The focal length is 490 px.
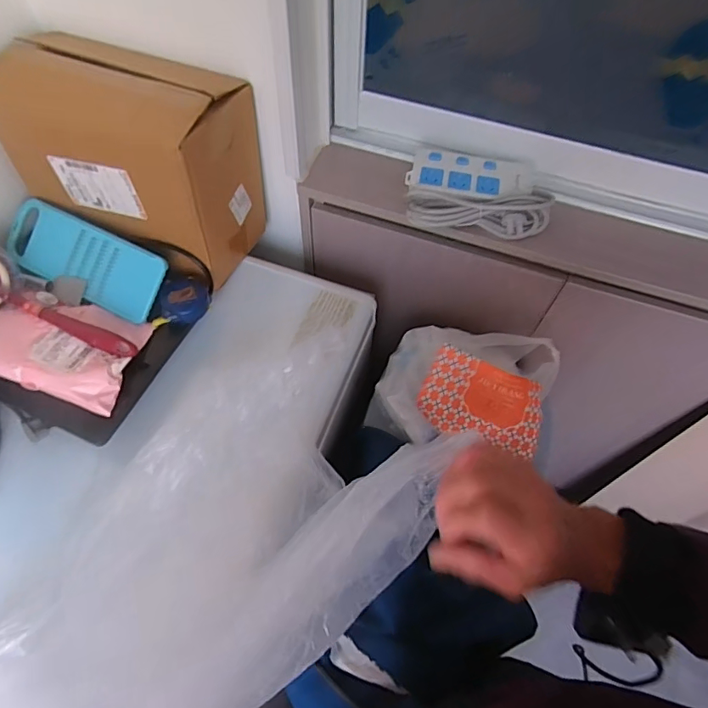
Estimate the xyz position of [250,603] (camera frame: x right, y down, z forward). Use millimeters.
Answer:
(-114, 275, 538)

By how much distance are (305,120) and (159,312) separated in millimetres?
354

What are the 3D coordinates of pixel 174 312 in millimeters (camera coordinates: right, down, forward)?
(-251, -57, 680)

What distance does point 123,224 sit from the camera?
0.705 metres

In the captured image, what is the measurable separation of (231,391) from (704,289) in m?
0.763

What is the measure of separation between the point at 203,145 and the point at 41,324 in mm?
316

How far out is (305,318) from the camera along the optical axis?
768 mm

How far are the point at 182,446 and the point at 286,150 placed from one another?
1.499 ft

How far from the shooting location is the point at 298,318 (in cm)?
76.9

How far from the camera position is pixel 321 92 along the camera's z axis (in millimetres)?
746

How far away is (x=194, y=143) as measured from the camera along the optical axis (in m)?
0.590

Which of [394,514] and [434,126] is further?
[434,126]

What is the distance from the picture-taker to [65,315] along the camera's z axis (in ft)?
2.150

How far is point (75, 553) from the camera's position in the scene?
54.6cm

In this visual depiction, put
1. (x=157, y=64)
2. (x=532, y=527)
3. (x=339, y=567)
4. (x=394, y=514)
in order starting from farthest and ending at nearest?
(x=157, y=64) → (x=394, y=514) → (x=339, y=567) → (x=532, y=527)

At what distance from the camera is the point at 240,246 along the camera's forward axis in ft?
2.591

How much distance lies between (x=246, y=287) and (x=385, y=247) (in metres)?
0.239

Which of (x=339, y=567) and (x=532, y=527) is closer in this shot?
(x=532, y=527)

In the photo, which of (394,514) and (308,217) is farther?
(308,217)

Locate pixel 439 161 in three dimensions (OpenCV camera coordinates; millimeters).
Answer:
(133, -300, 760)

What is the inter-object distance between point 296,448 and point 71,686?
329mm

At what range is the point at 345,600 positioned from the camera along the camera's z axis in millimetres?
462

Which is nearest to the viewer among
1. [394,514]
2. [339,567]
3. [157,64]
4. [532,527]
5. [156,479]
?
[532,527]
